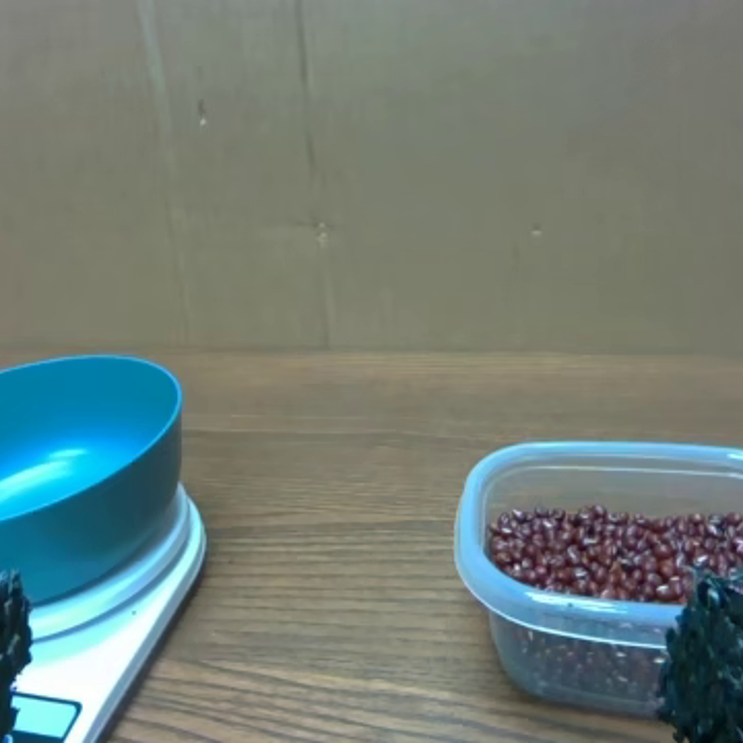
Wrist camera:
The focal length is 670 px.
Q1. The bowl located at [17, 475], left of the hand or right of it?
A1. I'm going with left.

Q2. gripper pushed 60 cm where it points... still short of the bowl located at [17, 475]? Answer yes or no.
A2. No.

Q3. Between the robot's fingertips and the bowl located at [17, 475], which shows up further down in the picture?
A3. In the picture, the robot's fingertips appear further down.

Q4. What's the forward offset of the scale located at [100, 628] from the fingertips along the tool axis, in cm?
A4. Still 16.2 cm.

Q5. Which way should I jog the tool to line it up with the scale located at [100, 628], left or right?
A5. Left for the scale located at [100, 628].

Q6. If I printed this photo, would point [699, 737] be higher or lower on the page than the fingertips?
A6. In the photo, point [699, 737] appears lower than the fingertips.

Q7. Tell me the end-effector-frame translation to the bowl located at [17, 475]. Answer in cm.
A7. The TCP reaches the bowl located at [17, 475] after a tool-frame translation of 20.5 cm to the left, 15.2 cm down and 26.2 cm forward.

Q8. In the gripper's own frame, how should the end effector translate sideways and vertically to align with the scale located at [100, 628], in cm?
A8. Move 12.2 cm to the left and 17.0 cm down.

